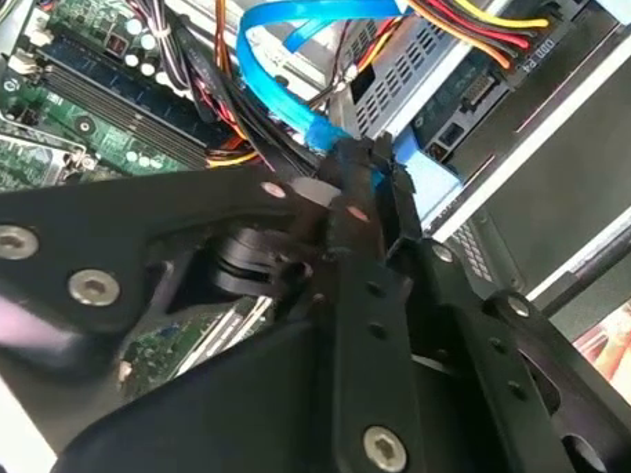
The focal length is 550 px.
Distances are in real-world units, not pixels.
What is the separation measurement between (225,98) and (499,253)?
149mm

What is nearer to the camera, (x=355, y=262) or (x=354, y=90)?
(x=355, y=262)

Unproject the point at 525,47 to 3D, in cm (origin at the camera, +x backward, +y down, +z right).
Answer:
(-15.6, -5.5, 6.2)

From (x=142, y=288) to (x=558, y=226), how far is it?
21.1cm

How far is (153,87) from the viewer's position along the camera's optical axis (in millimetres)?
298

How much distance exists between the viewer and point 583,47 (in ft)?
0.537

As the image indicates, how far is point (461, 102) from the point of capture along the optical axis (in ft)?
0.572

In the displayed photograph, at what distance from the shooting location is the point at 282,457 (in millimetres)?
65

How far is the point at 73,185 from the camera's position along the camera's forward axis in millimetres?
85

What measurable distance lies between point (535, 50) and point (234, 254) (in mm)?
109

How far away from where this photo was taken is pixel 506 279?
249mm

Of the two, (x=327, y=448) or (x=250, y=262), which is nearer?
(x=327, y=448)

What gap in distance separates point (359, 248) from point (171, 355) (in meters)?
0.288

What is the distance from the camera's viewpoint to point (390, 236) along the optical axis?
0.432ft

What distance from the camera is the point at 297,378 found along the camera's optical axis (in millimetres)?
77

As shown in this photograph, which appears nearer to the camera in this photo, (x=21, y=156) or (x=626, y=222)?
(x=626, y=222)

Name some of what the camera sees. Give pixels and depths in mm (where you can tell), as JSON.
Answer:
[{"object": "disk", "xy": [477, 91], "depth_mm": 173}, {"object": "blue wire", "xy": [293, 11]}]

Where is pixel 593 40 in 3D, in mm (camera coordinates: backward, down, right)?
(-162, -60, 85)
